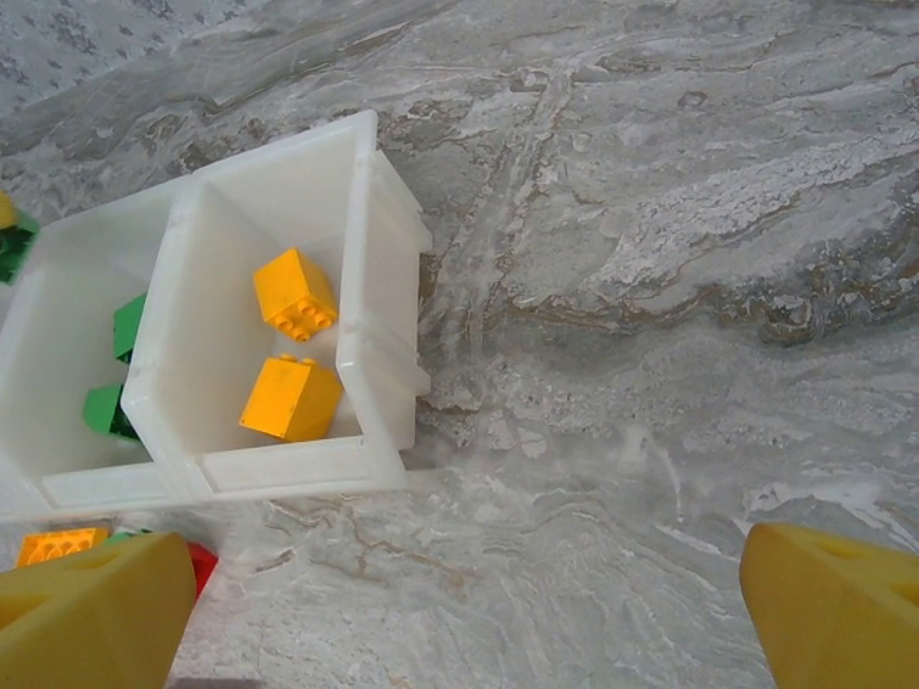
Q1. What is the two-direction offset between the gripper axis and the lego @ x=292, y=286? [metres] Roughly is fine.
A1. Left 0.10 metres / down 0.03 metres

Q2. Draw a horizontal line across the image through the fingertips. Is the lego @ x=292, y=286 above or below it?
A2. Above

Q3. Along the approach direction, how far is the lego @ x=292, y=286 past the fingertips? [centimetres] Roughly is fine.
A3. Approx. 23 centimetres

